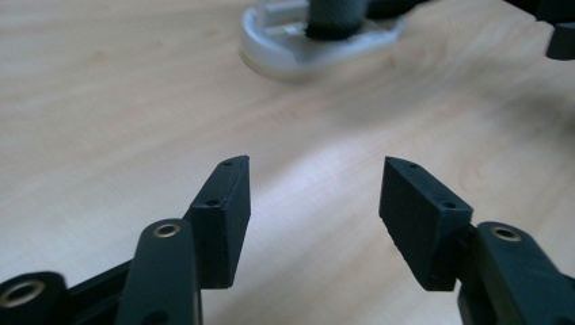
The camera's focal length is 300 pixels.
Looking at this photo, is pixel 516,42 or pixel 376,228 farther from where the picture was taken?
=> pixel 516,42
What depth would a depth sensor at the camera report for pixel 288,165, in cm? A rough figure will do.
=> 18
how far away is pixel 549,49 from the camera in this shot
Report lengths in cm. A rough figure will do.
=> 20
